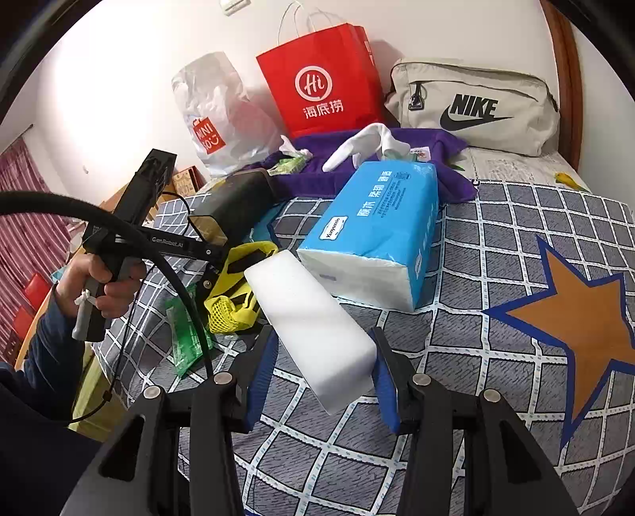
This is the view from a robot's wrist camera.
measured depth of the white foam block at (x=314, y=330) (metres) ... 0.110
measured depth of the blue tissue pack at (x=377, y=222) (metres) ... 0.173
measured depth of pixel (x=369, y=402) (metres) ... 0.140
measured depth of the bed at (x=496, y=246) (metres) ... 0.191
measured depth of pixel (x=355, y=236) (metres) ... 0.172
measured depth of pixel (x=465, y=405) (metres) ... 0.064
